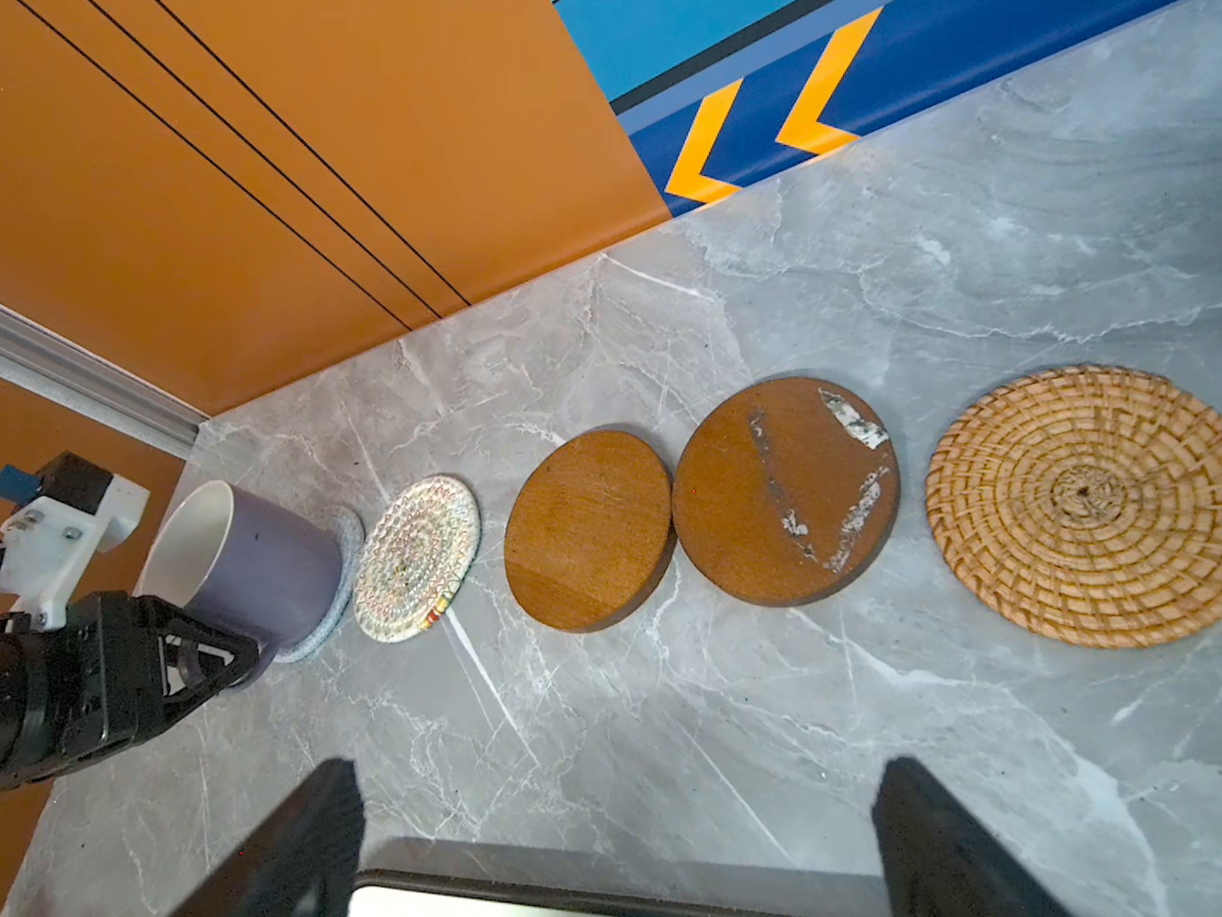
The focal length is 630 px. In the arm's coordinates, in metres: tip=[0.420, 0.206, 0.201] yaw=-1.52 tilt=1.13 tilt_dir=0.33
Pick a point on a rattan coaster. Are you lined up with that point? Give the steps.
Rattan coaster: pixel (1100, 503)
Spot straight below the gripper: (876, 837)
Error right in the picture: about 0.105 m
Error up in the picture: about 0.098 m
Picture right, in the arm's axes = (cos(yaw), sin(yaw)) = (cos(-1.52), sin(-1.52)) = (0.051, -0.999)
Picture up, in the arm's axes = (-sin(yaw), cos(yaw)) = (0.999, 0.051)
Move = error right * picture right + error up * picture up = 0.105 * (0.051, -0.999) + 0.098 * (0.999, 0.051) = (0.103, -0.100) m
Target = tip + move = (0.420, 0.206) + (0.103, -0.100) = (0.523, 0.106) m
Length of the move = sqrt(0.103^2 + (-0.100)^2) = 0.144 m
Lined up (within 0.02 m)? 0.144 >= 0.02, so no
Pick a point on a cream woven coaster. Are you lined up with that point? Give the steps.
Cream woven coaster: pixel (416, 559)
Spot straight below the gripper: (876, 837)
Error right in the picture: about -0.256 m
Error up in the picture: about 0.154 m
Picture right, in the arm's axes = (cos(yaw), sin(yaw)) = (cos(-1.52), sin(-1.52)) = (0.051, -0.999)
Picture up, in the arm's axes = (-sin(yaw), cos(yaw)) = (0.999, 0.051)
Move = error right * picture right + error up * picture up = -0.256 * (0.051, -0.999) + 0.154 * (0.999, 0.051) = (0.141, 0.264) m
Target = tip + move = (0.420, 0.206) + (0.141, 0.264) = (0.561, 0.470) m
Length of the move = sqrt(0.141^2 + 0.264^2) = 0.299 m
Lined up (within 0.02 m)? 0.299 >= 0.02, so no
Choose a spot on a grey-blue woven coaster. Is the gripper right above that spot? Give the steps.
Grey-blue woven coaster: pixel (351, 535)
Spot straight below the gripper: (876, 837)
Error right in the picture: about -0.326 m
Error up in the picture: about 0.186 m
Picture right, in the arm's axes = (cos(yaw), sin(yaw)) = (cos(-1.52), sin(-1.52)) = (0.051, -0.999)
Picture up, in the arm's axes = (-sin(yaw), cos(yaw)) = (0.999, 0.051)
Move = error right * picture right + error up * picture up = -0.326 * (0.051, -0.999) + 0.186 * (0.999, 0.051) = (0.169, 0.335) m
Target = tip + move = (0.420, 0.206) + (0.169, 0.335) = (0.589, 0.541) m
Length of the move = sqrt(0.169^2 + 0.335^2) = 0.375 m
Lined up (within 0.02 m)? 0.375 >= 0.02, so no
